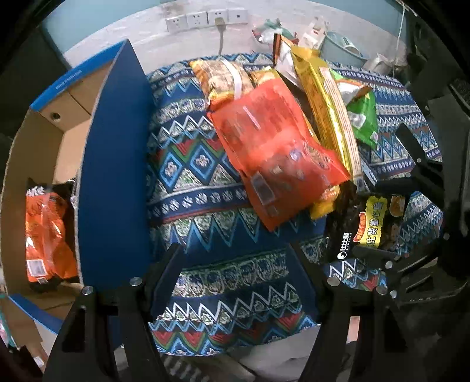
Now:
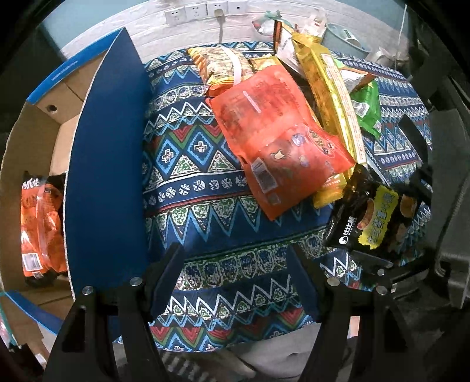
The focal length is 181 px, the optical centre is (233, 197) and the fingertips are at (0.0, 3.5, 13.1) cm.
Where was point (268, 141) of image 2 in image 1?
[267, 156]
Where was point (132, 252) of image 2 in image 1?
[137, 260]
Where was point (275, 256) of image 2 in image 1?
[273, 265]
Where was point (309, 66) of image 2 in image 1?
[308, 80]
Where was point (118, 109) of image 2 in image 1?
[123, 122]
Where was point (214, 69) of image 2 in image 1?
[215, 84]
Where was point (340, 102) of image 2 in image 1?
[337, 117]
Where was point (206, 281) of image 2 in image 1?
[208, 288]
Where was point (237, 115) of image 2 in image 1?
[238, 130]
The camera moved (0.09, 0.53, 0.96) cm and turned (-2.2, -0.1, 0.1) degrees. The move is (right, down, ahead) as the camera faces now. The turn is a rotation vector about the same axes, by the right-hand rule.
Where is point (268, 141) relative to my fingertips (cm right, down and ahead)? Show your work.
Same point in image 1: (267, 156)
Lens distortion: small
Corrected for the turn = (267, 156) rotated by (2.2, 0.1, -0.1) degrees = (268, 149)
Disparity in y = 149 - 141 = 8 px, too small to triangulate
Estimated depth ≈ 16.0 cm
Right of the camera ≈ 3.2 cm
Down from the camera ≈ -5.2 cm
From the fingertips = (right, down, depth) - fingertips = (3.2, -5.2, 16.0) - (0.0, 3.5, 13.1) = (3.2, -8.7, 2.9) cm
Between the fingers? no
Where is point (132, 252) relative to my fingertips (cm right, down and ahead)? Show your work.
Same point in image 1: (137, 260)
Lens distortion: too large to triangulate
Estimated depth ≈ 13.5 cm
Right of the camera ≈ -8.9 cm
Down from the camera ≈ 4.7 cm
From the fingertips = (right, down, depth) - fingertips = (-8.9, 4.7, 13.5) - (0.0, 3.5, 13.1) = (-8.9, 1.2, 0.4) cm
Between the fingers? no
